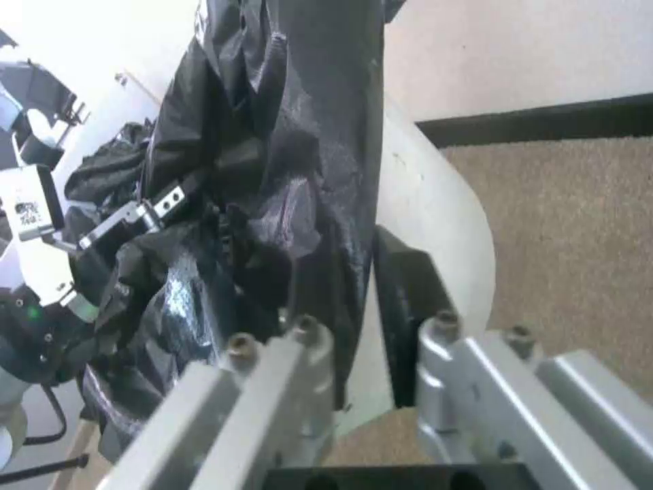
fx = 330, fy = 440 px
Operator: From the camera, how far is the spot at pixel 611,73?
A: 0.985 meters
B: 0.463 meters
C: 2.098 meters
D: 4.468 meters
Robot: B
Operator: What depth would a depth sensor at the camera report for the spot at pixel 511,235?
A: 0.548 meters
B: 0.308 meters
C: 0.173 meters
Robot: A
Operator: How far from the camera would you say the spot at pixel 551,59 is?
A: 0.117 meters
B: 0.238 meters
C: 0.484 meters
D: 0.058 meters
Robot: C
